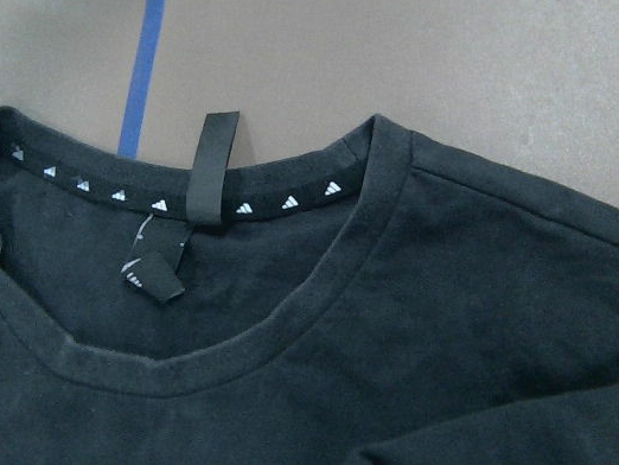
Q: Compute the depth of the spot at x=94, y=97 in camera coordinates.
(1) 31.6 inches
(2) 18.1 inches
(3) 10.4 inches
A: 3
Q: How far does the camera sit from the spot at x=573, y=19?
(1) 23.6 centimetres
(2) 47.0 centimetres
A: 1
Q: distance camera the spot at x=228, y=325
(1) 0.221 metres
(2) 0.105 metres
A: 1
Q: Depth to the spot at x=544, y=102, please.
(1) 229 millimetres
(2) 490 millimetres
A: 1
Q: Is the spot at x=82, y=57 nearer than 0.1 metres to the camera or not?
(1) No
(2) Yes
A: 1
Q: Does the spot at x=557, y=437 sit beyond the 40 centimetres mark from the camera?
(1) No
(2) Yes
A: 1
